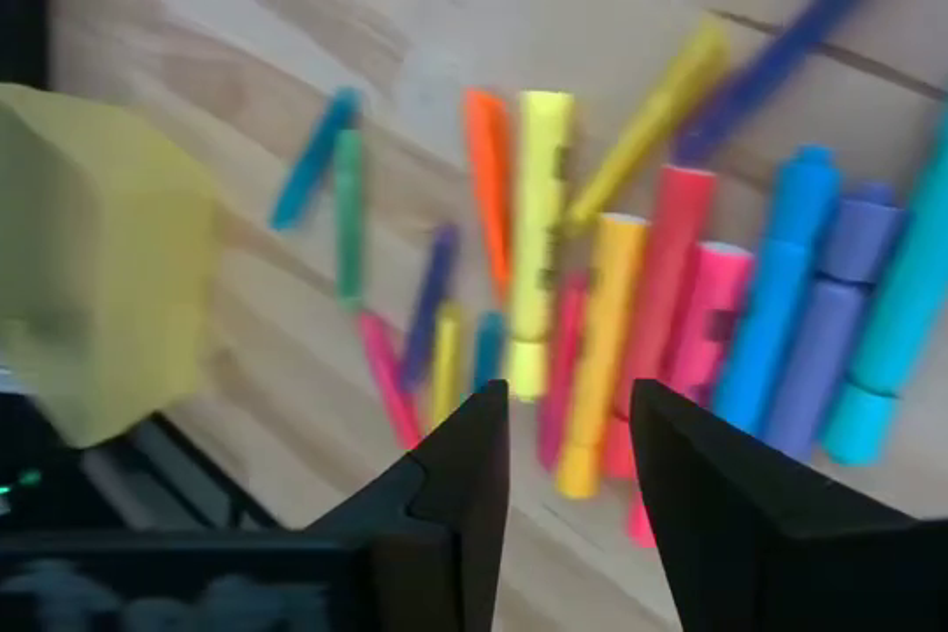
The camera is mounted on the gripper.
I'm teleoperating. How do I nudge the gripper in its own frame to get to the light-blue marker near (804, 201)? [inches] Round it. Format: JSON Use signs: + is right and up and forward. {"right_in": 3, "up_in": 1, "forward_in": 3}
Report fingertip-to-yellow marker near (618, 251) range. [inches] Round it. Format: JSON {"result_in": 4}
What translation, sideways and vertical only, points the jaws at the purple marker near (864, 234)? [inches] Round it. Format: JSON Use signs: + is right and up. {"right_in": 3, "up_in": 1}
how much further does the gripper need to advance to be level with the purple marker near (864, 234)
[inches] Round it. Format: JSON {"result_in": 3}
